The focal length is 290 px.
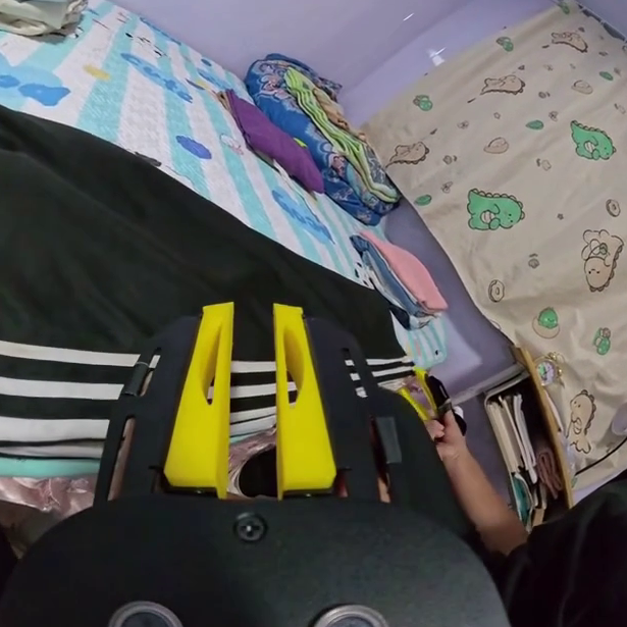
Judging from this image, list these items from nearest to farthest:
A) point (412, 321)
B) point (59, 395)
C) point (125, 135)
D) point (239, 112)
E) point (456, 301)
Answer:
1. point (59, 395)
2. point (125, 135)
3. point (239, 112)
4. point (412, 321)
5. point (456, 301)

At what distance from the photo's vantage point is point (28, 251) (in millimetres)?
182

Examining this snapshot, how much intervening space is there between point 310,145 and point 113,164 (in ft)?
4.59

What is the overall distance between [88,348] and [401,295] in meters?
1.28

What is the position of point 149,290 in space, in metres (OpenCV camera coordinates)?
(-0.197, -0.028, 0.307)

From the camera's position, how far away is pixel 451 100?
5.690ft

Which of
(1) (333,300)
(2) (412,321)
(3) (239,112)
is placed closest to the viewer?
(1) (333,300)

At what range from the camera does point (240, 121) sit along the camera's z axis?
3.339 ft

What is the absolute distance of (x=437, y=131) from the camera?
1.79 m

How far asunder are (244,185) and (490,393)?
1379 millimetres

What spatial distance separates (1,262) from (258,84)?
7.305 ft

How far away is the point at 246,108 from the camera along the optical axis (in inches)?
43.62

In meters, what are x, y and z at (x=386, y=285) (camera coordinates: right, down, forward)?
(0.357, -0.130, 1.375)

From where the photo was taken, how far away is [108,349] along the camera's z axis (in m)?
0.23

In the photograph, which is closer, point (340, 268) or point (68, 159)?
point (68, 159)

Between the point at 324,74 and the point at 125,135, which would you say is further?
the point at 324,74

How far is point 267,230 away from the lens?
720 millimetres

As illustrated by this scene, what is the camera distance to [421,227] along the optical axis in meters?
1.94

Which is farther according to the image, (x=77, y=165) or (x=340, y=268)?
(x=340, y=268)

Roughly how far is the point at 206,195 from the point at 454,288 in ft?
5.54

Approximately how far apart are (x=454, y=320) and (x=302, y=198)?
128.4cm

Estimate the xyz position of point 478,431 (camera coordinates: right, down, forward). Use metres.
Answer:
(0.884, 0.605, 1.324)

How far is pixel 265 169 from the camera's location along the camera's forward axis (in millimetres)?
1010
